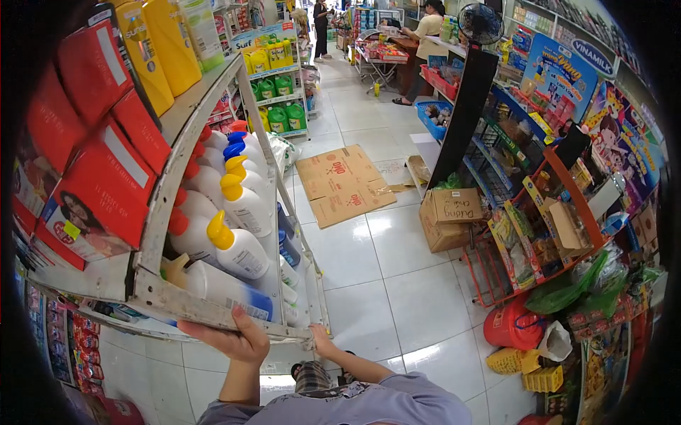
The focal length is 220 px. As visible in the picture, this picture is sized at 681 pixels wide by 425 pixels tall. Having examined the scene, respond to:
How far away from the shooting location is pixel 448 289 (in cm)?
121.0

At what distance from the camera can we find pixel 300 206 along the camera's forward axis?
1604 millimetres

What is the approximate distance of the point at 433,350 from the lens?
1026 millimetres

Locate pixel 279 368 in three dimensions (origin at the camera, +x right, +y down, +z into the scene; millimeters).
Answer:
(-374, 897, 999)

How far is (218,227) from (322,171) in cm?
154.4

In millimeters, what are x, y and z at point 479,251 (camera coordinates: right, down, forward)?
(970, 256, 1328)

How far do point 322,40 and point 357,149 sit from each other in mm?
3129

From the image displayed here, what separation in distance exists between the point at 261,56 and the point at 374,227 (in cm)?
172.4

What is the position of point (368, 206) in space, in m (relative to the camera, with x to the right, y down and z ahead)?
(0.180, -0.065, 1.571)

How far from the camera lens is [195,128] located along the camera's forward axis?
157 mm

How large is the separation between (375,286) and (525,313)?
920 mm

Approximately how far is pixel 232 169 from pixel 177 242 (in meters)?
0.151

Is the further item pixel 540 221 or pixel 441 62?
pixel 441 62

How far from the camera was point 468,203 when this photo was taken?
1133 millimetres

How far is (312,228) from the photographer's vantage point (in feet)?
5.041

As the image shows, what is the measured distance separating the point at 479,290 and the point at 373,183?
44.29 inches

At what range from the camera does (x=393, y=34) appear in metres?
2.165

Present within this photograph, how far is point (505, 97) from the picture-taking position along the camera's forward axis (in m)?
0.874

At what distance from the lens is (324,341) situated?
20.65 inches
